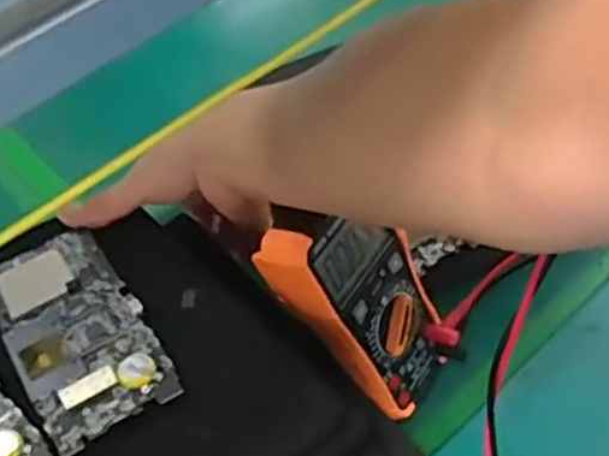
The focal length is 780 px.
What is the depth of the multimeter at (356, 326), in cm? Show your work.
Endpoints: (272, 228), (421, 392)
Real span ~ 14.5 cm
Span in the image = sqrt((421 - 272)**2 + (392 - 228)**2) = 222 px
Depth = focal length * real span / span in the image = 780 * 14.5 / 222 = 50.9 cm
